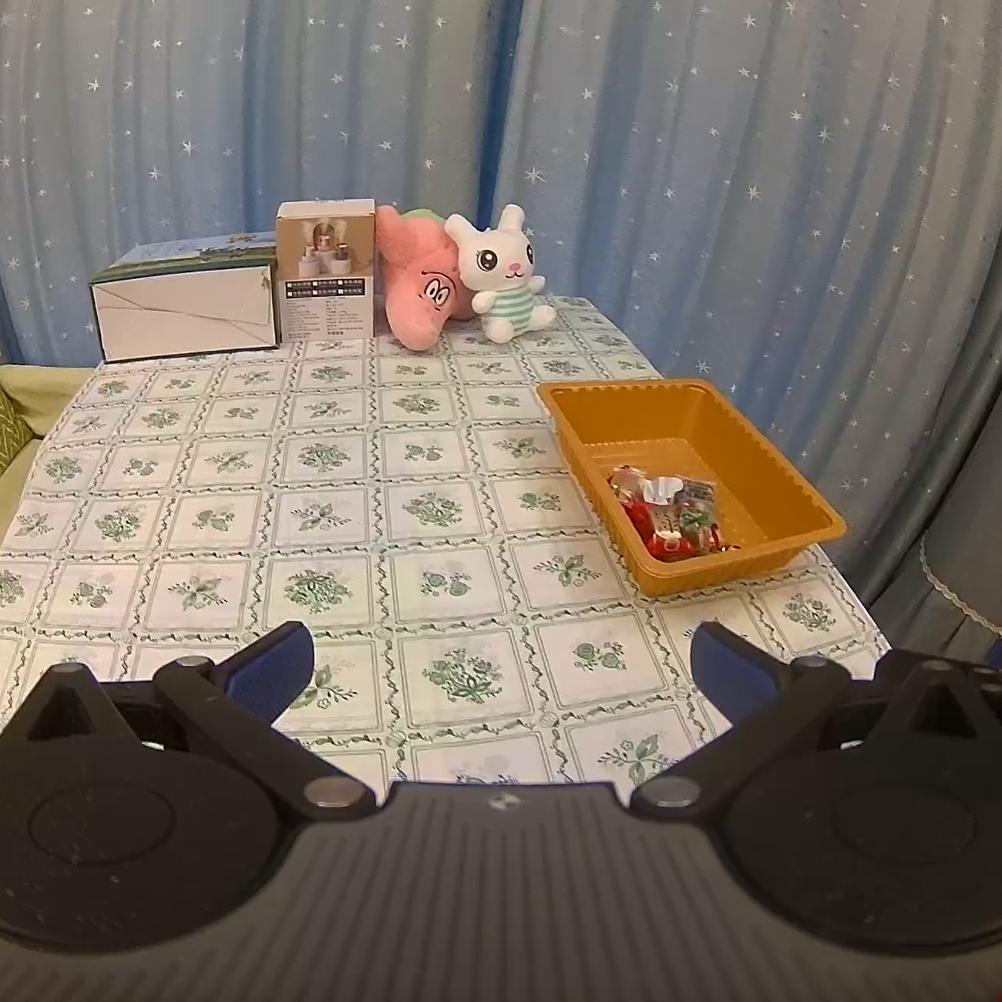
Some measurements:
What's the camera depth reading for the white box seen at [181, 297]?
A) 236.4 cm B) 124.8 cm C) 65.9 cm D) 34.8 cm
C
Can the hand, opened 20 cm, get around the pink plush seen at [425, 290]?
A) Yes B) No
A
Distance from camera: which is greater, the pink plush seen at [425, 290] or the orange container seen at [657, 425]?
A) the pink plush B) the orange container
A
